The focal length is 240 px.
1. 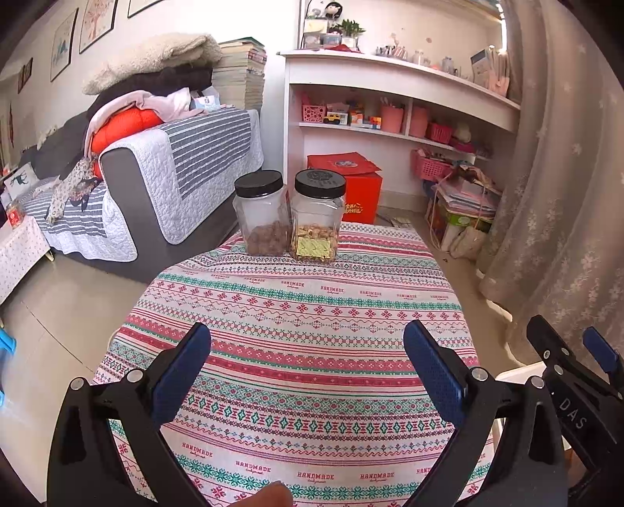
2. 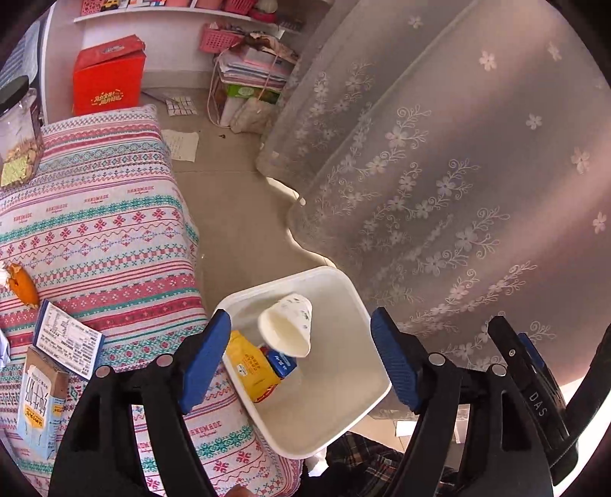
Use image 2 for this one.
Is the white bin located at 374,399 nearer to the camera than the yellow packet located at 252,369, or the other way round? the white bin
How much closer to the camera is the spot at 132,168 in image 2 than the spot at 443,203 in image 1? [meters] 0.601 m
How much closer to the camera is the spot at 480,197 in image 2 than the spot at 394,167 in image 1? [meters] 0.870 m
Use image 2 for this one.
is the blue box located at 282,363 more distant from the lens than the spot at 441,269 yes
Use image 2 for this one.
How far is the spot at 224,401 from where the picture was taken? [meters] ~0.204 m
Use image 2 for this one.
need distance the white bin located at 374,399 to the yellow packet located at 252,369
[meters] ~0.218 m
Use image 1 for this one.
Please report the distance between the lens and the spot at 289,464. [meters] ~0.199 m
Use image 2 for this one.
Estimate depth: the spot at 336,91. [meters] ~0.489 m
